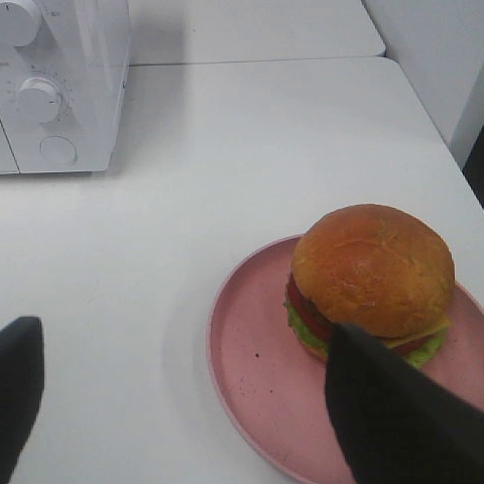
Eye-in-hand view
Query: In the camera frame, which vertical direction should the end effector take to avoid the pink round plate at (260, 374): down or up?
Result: up
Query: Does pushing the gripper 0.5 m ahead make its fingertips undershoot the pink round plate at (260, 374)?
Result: no
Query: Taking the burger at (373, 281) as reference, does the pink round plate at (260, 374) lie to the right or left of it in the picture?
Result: left
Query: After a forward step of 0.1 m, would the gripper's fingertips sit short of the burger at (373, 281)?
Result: yes
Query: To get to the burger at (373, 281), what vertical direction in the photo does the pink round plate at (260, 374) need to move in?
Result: up
